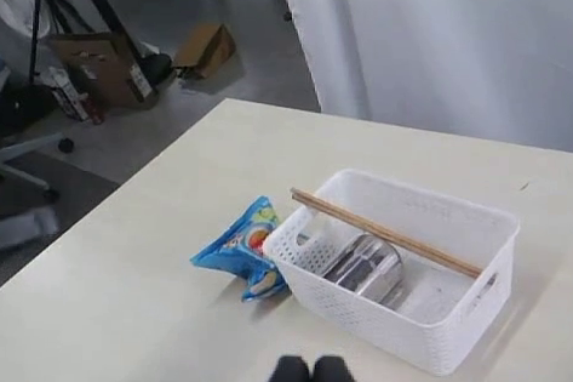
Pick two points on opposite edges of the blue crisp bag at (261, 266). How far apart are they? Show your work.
True span ≈ 9.3 cm
Opposite edges: (229, 229), (282, 289)
Apparent span = √((282 − 229)² + (289 − 229)²) = 80 px
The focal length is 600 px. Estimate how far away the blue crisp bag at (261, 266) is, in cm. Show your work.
Depth = focal length × true span / apparent span = 600 × 9.3 / 80 = 69.8 cm
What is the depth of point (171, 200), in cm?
89.0
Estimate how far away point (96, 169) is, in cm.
273.5
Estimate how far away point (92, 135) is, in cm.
299.8
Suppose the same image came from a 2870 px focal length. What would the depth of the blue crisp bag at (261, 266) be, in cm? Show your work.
Depth = focal length × true span / apparent span = 2870 × 9.3 / 80 = 333.6 cm
